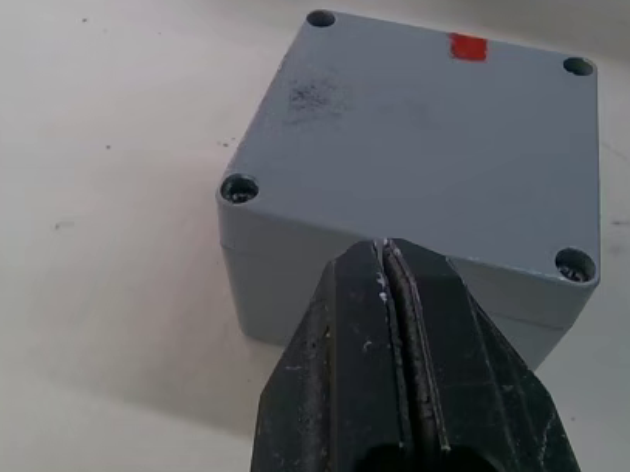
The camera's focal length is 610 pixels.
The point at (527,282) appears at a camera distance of 11.4 centimeters.
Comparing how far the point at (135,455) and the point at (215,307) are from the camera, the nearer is the point at (135,455).
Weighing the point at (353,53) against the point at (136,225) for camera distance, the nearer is the point at (353,53).
